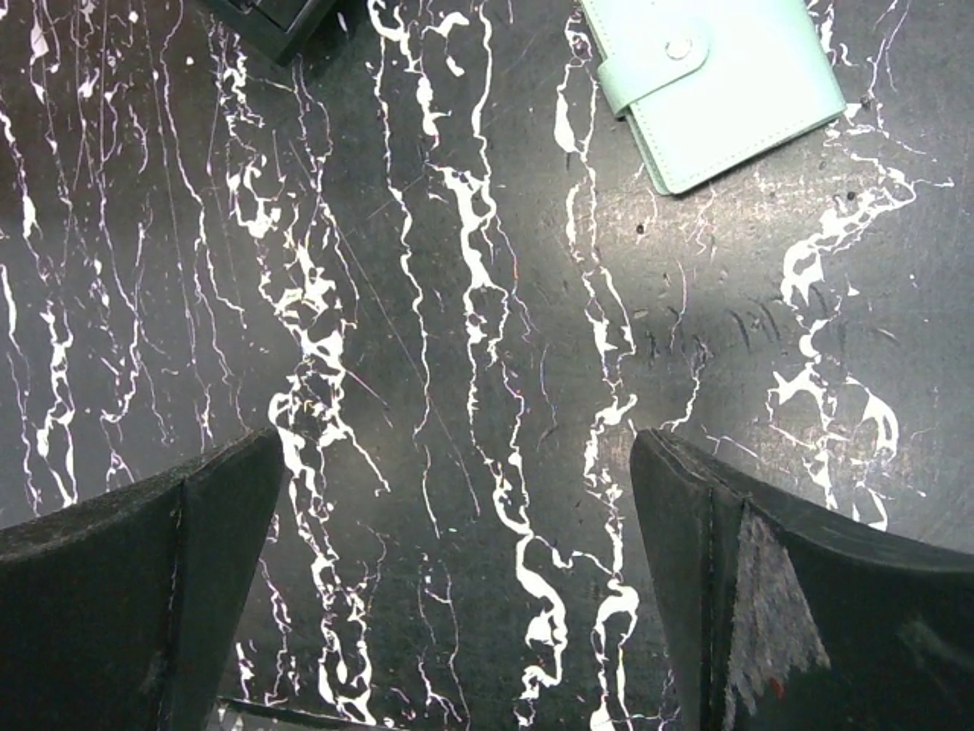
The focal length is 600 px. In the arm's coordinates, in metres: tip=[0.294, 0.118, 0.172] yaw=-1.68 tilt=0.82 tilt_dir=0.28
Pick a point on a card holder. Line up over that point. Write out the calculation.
Card holder: pixel (732, 75)
Where the gripper would land: (582, 364)
Gap right in the image ≈ 0.062 m
Gap up in the image ≈ 0.122 m
Image right, in the arm's axes = (cos(yaw), sin(yaw)) = (cos(-1.68), sin(-1.68)) = (-0.109, -0.994)
Image up, in the arm's axes = (-sin(yaw), cos(yaw)) = (0.994, -0.109)
Move = gap right * image right + gap up * image up = 0.062 * (-0.109, -0.994) + 0.122 * (0.994, -0.109) = (0.115, -0.075) m
New position = tip + move = (0.294, 0.118) + (0.115, -0.075) = (0.409, 0.043) m
Length of the move = sqrt(0.115^2 + (-0.075)^2) = 0.137 m
Lined up before the move (within 0.02 m)? 0.137 >= 0.02, so no
